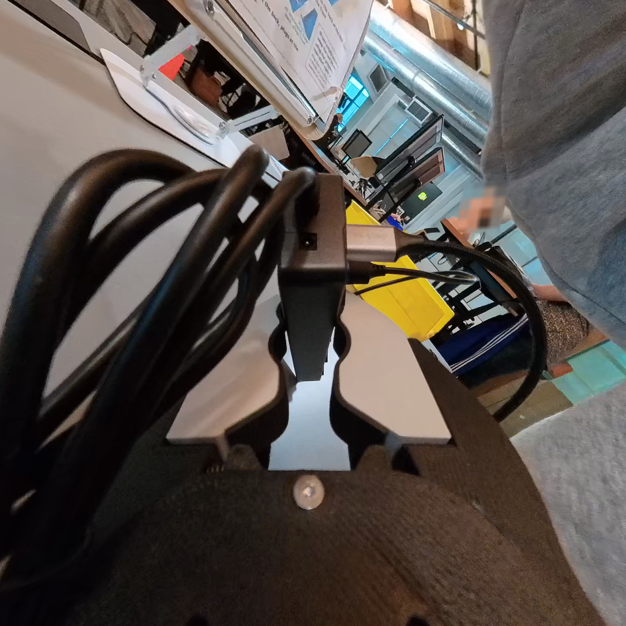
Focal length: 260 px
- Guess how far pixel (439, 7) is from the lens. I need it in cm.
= 369.2
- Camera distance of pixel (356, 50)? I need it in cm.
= 44.0
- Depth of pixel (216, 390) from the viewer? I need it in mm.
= 75
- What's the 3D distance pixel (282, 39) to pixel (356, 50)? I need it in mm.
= 174
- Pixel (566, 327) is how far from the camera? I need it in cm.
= 169.4
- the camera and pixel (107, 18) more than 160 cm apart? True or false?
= true
